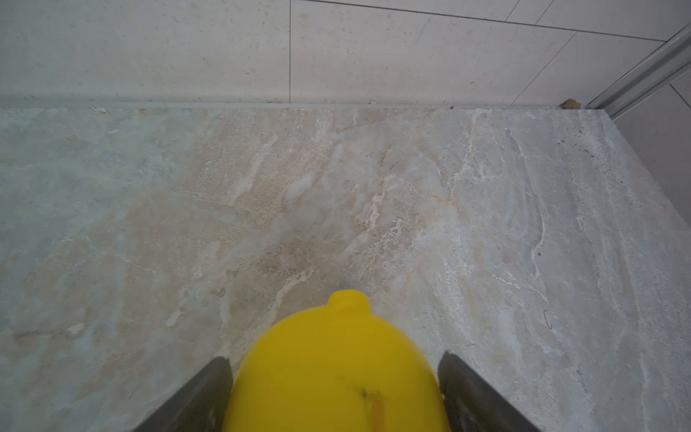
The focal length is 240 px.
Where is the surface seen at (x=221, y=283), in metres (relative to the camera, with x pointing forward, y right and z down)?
(0.165, -0.078, 0.036)

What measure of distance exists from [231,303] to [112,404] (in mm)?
75

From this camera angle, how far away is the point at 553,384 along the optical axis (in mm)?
176

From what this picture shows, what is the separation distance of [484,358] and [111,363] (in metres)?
0.240

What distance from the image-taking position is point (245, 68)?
0.695ft

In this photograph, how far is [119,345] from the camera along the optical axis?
0.467 ft

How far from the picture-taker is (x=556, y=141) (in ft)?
0.931

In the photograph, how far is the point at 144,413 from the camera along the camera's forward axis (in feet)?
0.439

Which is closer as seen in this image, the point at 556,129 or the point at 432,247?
the point at 432,247

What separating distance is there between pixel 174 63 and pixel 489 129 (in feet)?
1.028

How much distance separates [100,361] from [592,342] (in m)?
0.347

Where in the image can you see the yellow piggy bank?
[337, 373]

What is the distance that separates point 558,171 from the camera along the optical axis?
263mm

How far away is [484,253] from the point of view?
0.206m

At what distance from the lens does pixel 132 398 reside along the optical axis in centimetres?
13.5

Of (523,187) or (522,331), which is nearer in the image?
(522,331)

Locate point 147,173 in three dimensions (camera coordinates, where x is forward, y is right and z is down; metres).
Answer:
(0.185, -0.144, -0.038)

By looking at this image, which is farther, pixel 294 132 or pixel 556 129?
pixel 556 129
